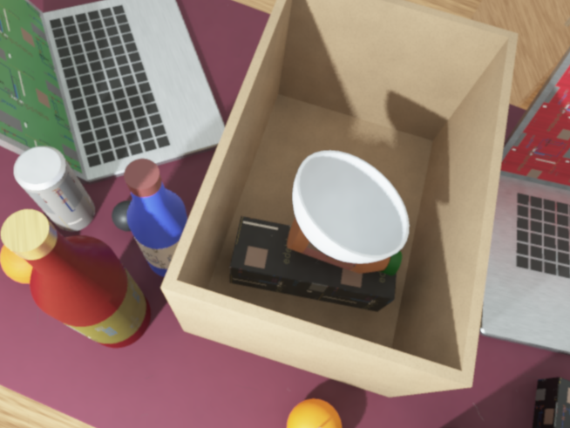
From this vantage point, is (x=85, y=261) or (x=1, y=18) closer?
(x=85, y=261)

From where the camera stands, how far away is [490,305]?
641 millimetres

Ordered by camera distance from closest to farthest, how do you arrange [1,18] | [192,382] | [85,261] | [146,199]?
1. [85,261]
2. [146,199]
3. [192,382]
4. [1,18]

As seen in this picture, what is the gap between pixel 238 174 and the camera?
579mm

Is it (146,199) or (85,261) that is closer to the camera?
(85,261)

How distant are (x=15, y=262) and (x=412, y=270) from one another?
47.4cm

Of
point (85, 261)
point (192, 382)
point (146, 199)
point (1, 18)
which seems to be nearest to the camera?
point (85, 261)

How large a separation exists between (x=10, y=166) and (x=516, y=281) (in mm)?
692

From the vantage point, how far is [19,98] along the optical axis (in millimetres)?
579

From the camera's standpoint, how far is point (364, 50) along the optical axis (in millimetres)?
615

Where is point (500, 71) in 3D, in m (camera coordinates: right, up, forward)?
(0.230, 0.152, 0.531)

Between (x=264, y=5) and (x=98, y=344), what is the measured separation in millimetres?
1341

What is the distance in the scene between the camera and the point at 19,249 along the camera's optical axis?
31.7cm

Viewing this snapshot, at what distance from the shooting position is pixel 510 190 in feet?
2.327

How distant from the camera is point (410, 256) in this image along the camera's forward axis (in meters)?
0.658

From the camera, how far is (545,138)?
65.6 cm

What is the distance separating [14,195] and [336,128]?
0.453 m

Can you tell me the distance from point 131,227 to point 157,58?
0.344 m

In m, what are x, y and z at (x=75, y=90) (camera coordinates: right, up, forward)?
(-0.299, 0.176, 0.698)

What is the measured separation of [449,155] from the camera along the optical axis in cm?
62.6

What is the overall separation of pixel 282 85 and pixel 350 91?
101 mm

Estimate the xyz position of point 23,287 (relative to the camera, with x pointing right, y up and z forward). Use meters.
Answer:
(-0.321, -0.090, 0.600)
